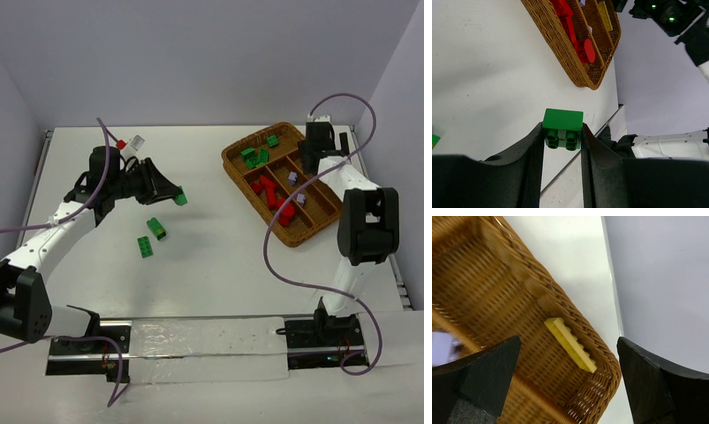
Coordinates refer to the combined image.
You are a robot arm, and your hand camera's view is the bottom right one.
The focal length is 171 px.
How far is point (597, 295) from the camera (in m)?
0.28
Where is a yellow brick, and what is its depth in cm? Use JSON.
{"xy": [570, 344], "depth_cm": 22.6}
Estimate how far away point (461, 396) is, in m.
0.07
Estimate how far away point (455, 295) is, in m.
0.18
